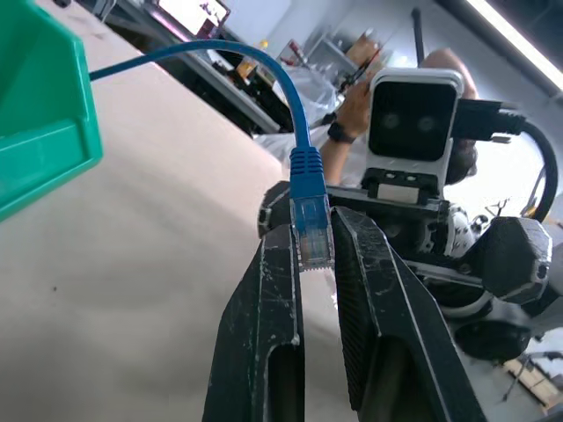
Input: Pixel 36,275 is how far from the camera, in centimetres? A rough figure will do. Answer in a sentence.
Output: In camera coordinates, pixel 36,275 has a depth of 15cm.
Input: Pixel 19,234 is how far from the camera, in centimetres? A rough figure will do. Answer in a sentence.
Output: In camera coordinates, pixel 19,234 has a depth of 16cm.
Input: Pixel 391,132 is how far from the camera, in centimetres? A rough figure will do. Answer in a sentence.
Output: In camera coordinates, pixel 391,132 has a depth of 18cm.
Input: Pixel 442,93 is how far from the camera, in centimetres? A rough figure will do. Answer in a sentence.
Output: In camera coordinates, pixel 442,93 has a depth of 17cm.
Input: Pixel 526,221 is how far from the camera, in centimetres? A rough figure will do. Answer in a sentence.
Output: In camera coordinates, pixel 526,221 has a depth of 14cm.
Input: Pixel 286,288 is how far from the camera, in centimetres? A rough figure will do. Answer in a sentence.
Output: In camera coordinates, pixel 286,288 has a depth of 7cm.
